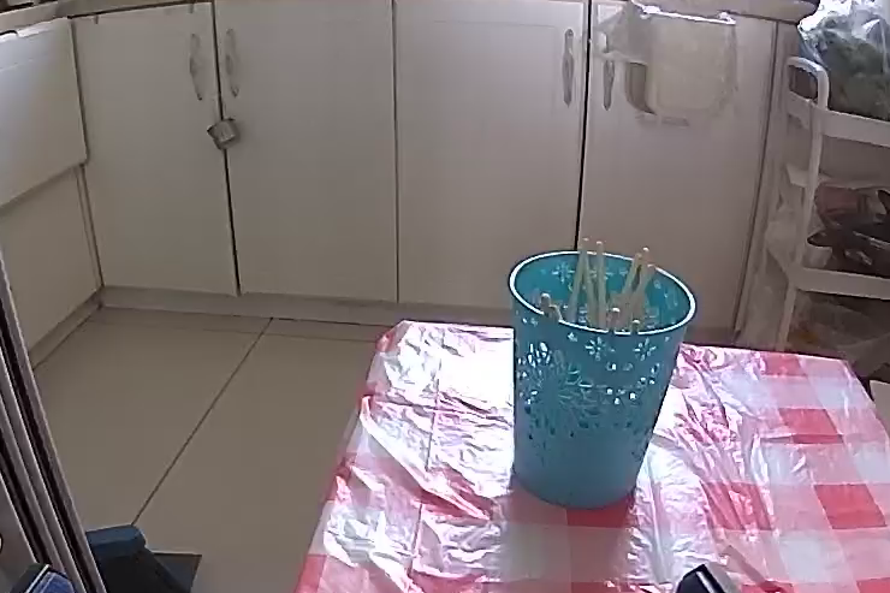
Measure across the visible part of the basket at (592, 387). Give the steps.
True span ≈ 10.7 cm
Edge pixels: (514, 367), (663, 399)
Span in the image = sqrt((663 - 514)^2 + (399 - 367)^2) = 152 px
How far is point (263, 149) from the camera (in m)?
1.479
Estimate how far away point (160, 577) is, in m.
0.792
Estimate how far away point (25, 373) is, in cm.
51.5
